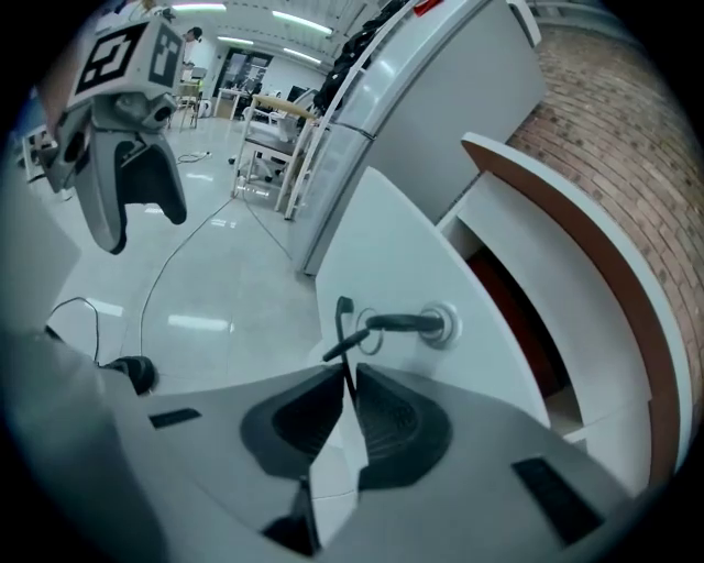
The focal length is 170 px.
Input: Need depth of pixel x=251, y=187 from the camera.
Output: Close to 1.130 metres.
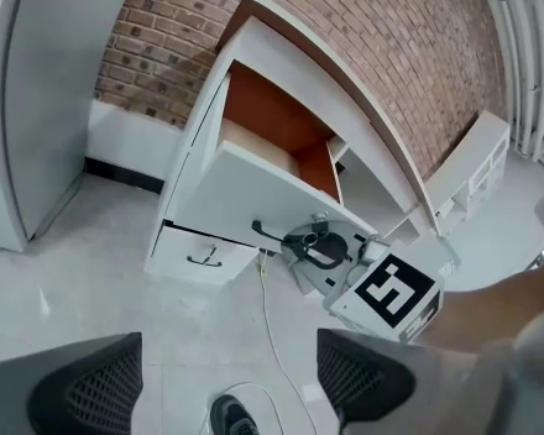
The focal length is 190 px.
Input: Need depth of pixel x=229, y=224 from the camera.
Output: Close to 0.271 metres.
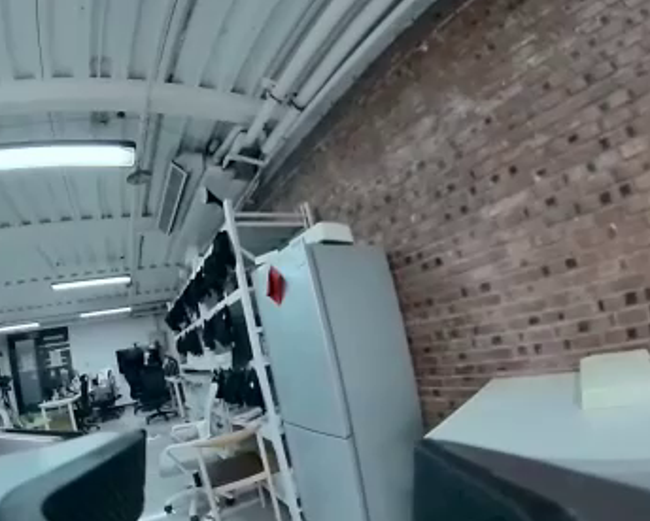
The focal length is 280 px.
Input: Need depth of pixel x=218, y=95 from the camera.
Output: Close to 1.872 metres.
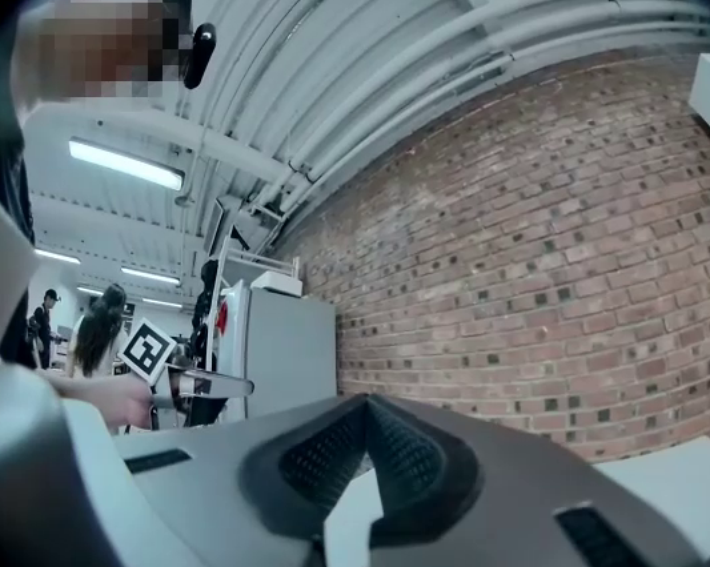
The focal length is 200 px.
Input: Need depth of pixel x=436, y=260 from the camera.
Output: Close to 0.860 metres.
